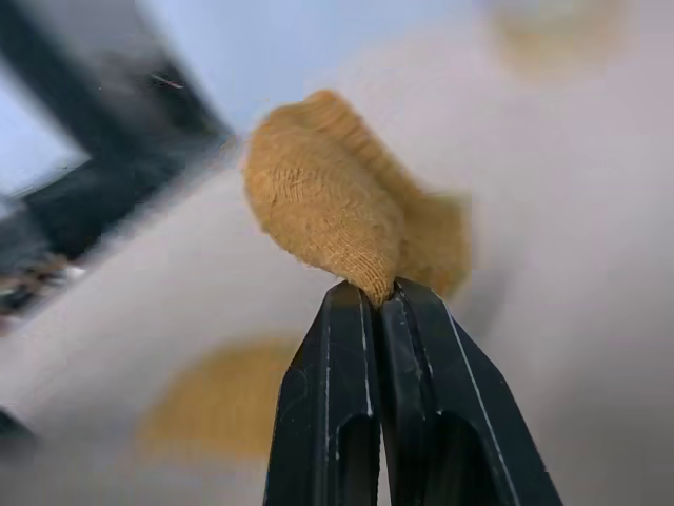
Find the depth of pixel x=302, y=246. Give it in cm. 9.7
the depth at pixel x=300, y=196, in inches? 3.9
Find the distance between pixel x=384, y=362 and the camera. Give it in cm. 6.9
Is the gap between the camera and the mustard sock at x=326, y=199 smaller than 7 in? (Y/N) Y
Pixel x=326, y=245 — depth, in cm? 9.2
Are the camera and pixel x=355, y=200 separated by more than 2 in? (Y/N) Y
